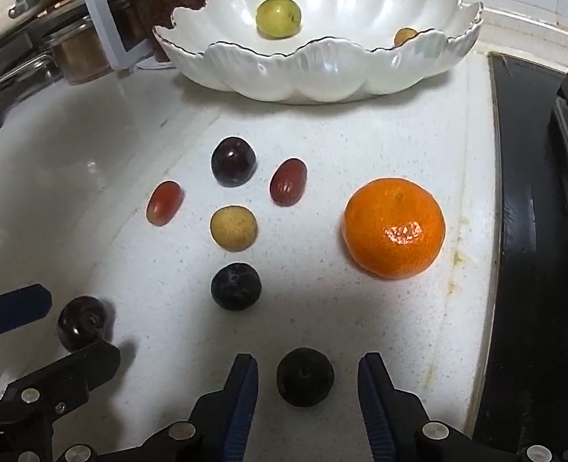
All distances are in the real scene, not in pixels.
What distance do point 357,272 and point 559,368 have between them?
0.10 metres

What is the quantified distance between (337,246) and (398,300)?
0.04 meters

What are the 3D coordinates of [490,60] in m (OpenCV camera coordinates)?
(0.204, -0.179, 0.291)

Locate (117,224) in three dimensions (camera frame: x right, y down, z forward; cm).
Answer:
(-10.6, -0.6, 21.1)

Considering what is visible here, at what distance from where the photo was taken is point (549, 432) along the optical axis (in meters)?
0.09

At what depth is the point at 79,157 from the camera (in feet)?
0.92

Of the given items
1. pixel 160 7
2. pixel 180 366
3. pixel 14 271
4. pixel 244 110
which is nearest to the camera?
pixel 180 366

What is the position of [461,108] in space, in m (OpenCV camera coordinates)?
(0.133, -0.097, 0.240)

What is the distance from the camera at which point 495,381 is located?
11.2cm

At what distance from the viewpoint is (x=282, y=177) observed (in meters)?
0.19

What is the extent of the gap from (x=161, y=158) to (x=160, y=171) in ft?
0.05

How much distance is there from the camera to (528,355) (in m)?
0.12

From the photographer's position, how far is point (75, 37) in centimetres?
36.1

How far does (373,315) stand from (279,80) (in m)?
0.15

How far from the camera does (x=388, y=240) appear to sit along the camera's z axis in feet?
0.45

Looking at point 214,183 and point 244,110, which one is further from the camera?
point 244,110

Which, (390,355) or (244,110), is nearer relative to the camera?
(390,355)

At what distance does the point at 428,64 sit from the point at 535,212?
11.4cm

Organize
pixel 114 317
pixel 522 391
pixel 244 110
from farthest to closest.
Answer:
pixel 244 110 → pixel 114 317 → pixel 522 391

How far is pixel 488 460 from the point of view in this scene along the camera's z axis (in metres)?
0.06

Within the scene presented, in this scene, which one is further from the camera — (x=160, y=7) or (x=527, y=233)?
(x=160, y=7)

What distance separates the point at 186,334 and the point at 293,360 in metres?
0.06

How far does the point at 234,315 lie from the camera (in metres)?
0.16
